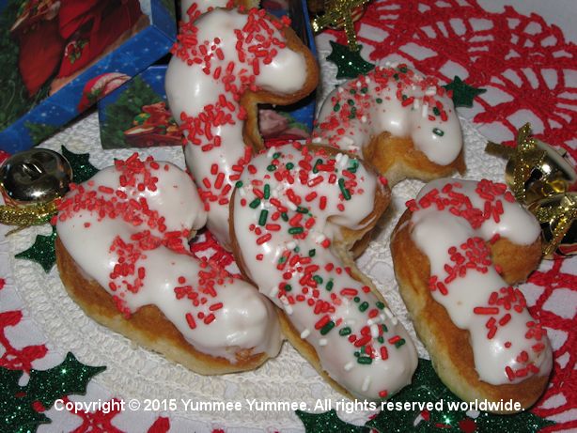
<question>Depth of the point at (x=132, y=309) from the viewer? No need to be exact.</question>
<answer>44 cm.</answer>
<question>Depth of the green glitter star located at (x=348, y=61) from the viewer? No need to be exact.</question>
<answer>56 cm.</answer>
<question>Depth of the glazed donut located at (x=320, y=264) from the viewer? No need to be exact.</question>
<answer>44 cm.</answer>
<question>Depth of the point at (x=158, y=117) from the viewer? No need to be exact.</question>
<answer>51 cm.</answer>
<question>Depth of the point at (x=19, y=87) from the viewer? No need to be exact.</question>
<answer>50 cm.</answer>
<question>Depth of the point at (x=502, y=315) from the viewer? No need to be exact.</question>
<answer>43 cm.</answer>
